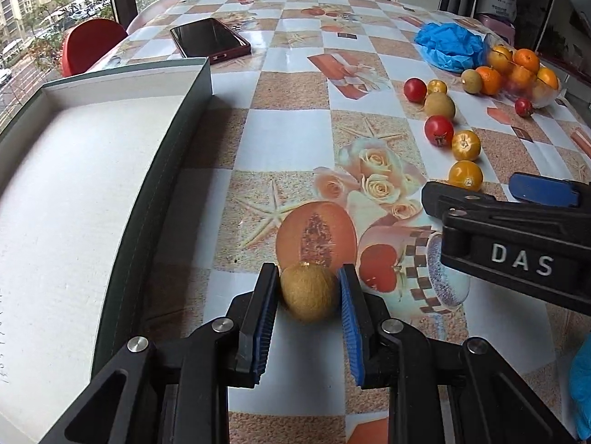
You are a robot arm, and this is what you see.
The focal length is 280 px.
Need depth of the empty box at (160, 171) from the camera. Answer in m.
0.131 meters
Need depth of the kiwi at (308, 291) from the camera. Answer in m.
0.103 meters
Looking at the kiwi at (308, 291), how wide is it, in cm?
2.2 centimeters
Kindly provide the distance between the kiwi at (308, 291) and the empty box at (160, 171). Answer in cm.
9.5 centimeters
